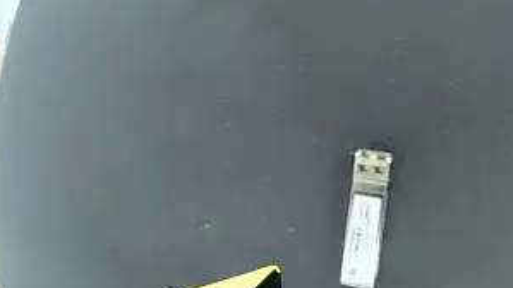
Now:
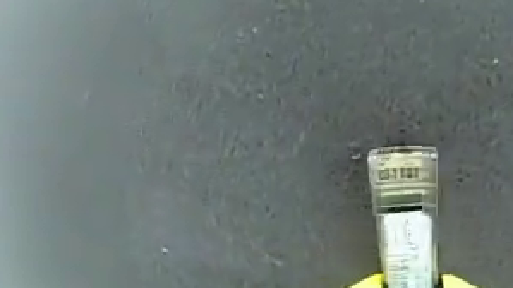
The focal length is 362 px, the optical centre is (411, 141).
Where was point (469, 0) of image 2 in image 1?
[439, 30]
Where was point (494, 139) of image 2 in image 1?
[456, 134]
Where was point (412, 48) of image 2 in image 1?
[396, 67]
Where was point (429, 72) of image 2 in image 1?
[408, 85]
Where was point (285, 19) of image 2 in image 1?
[303, 45]
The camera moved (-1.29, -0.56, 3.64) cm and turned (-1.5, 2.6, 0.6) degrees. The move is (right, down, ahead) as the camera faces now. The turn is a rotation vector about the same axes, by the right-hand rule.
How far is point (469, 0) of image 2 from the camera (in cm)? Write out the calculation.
Same point in image 1: (439, 30)
Lens distortion: too large to triangulate
Estimated depth ~ 10.1 cm
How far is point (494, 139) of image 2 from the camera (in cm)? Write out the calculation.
Same point in image 1: (456, 134)
Lens distortion: small
Without the rotation = (456, 134) rotated by (1.5, -2.6, -0.6) degrees = (439, 124)
Shift in x = 439 - 494 = -55 px
Pixels from centre = 439 - 411 = 28 px
Depth = (focal length * move right - pixels from centre * move ahead) / shift = (362 * (-1.29) - 28 * 3.64) / (-55) = (-466.98 - 101.92) / (-55) = -568.9 / (-55) = 10.3 cm
